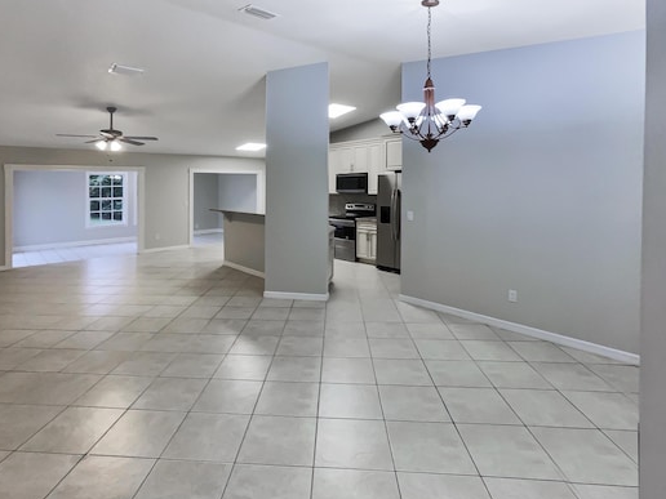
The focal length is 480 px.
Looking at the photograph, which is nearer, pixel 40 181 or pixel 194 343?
pixel 194 343

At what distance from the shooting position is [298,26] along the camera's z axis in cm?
430

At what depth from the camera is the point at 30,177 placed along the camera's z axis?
11.2 meters

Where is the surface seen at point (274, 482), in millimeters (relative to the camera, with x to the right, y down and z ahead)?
(-266, 1057, 2149)

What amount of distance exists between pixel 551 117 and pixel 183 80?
3929 mm

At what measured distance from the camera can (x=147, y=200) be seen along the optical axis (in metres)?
10.8

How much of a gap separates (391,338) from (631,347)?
1912 mm

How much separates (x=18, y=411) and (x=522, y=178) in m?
4.40

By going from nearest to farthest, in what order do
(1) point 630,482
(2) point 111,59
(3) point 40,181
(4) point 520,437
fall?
(1) point 630,482 → (4) point 520,437 → (2) point 111,59 → (3) point 40,181

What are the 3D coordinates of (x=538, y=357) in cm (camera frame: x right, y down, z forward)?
(167, 88, 397)

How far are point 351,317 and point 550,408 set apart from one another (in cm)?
245

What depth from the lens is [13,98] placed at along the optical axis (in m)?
5.67

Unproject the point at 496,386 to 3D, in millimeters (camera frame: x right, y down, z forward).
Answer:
(1120, 942, 3338)

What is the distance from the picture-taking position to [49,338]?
4312 millimetres

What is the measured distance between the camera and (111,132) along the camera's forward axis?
630cm

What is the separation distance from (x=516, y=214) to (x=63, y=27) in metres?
4.29

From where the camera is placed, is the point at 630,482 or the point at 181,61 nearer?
the point at 630,482

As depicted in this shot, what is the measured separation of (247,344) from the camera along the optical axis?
418 centimetres

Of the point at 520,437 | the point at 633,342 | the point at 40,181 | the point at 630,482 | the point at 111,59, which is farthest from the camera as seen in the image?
the point at 40,181

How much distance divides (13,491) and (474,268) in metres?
4.25

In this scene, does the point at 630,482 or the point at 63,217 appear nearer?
the point at 630,482

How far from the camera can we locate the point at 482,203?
4933mm

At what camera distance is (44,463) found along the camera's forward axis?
2.27 metres
